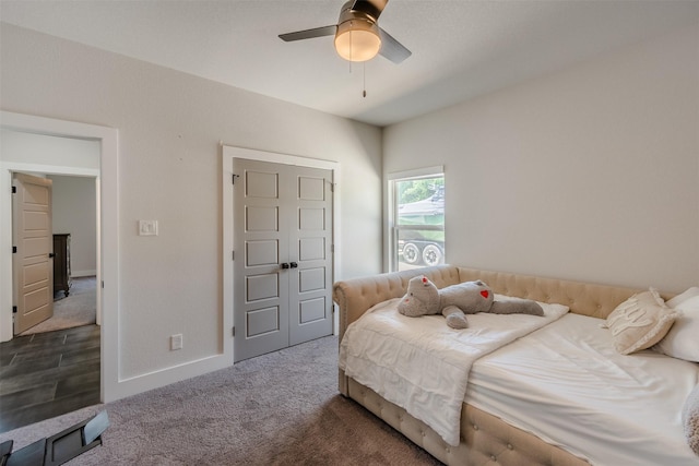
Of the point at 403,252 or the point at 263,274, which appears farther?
the point at 403,252

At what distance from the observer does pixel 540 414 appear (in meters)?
1.30

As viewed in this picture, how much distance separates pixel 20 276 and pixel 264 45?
3.95 meters

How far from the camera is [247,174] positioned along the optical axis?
2941 millimetres

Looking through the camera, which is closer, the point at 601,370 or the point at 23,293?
the point at 601,370

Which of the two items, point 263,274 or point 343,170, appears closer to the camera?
point 263,274

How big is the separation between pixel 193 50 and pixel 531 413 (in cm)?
310

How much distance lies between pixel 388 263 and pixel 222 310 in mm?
2183

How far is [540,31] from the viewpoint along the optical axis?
203 centimetres

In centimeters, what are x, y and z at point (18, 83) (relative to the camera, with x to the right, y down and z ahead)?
(-220, -99, 198)

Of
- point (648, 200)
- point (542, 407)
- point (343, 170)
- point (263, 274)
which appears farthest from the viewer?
point (343, 170)

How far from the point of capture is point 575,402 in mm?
1234

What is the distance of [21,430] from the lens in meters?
1.92

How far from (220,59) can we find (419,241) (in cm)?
283

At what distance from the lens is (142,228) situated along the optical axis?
7.95ft

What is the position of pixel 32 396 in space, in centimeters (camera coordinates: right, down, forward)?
(-244, 126, 230)

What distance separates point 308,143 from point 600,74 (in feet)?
8.73

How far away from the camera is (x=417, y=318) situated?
219 cm

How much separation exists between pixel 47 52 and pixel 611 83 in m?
4.12

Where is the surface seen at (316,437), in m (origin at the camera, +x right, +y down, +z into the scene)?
(-0.21, 1.28, 1.87)

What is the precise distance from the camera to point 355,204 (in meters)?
3.84

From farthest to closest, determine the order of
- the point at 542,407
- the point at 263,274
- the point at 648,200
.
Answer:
the point at 263,274 → the point at 648,200 → the point at 542,407

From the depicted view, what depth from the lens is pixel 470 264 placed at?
325 centimetres
